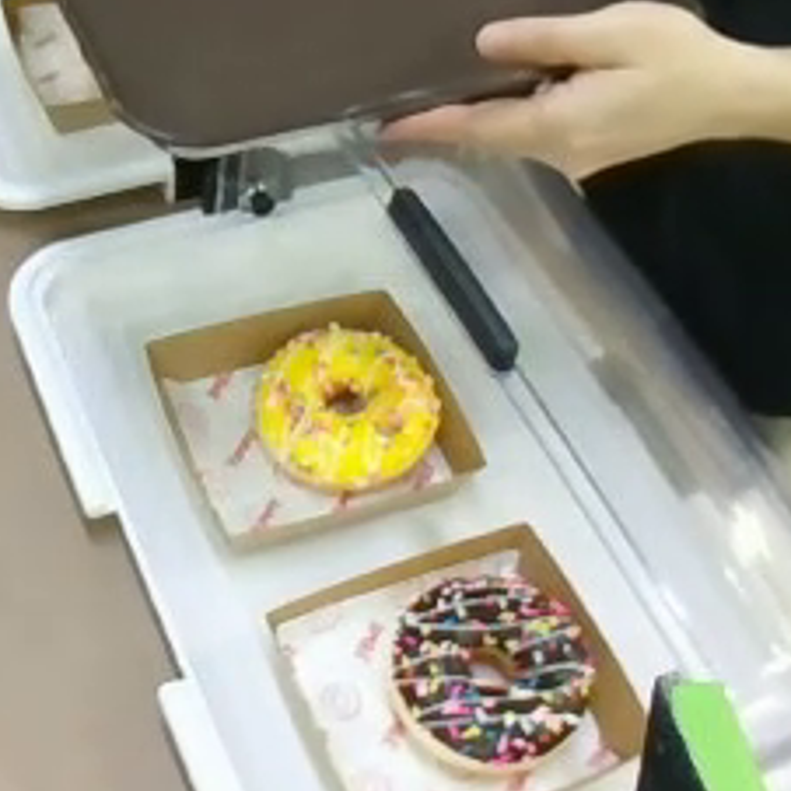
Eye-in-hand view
1. What's the grasp width for the chocolate donut at pixel (x=488, y=656)? No need to be exact.
About 9 centimeters.
